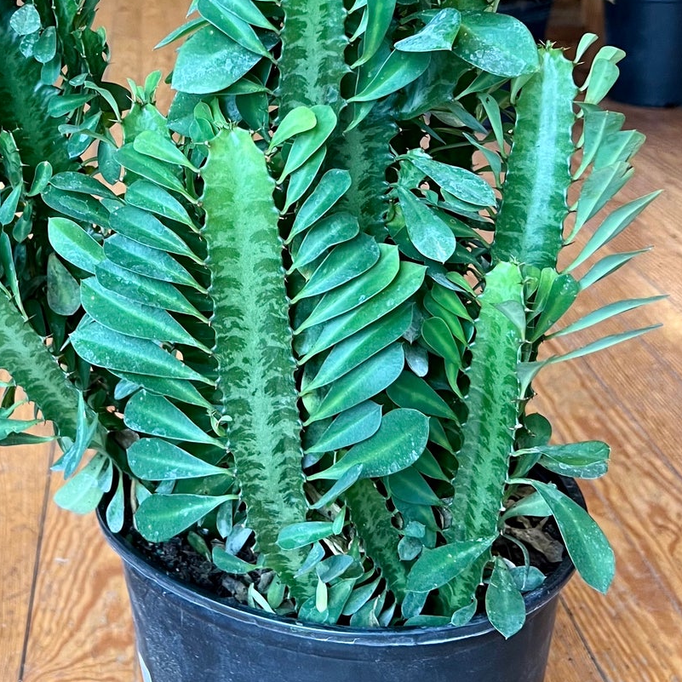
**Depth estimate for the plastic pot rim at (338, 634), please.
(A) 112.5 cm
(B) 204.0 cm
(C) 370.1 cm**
A

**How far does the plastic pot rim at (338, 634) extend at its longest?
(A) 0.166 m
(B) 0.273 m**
B

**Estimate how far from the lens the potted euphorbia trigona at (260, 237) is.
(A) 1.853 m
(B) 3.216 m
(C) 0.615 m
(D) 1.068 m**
D

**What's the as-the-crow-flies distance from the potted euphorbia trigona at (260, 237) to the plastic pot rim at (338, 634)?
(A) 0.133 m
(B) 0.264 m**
B

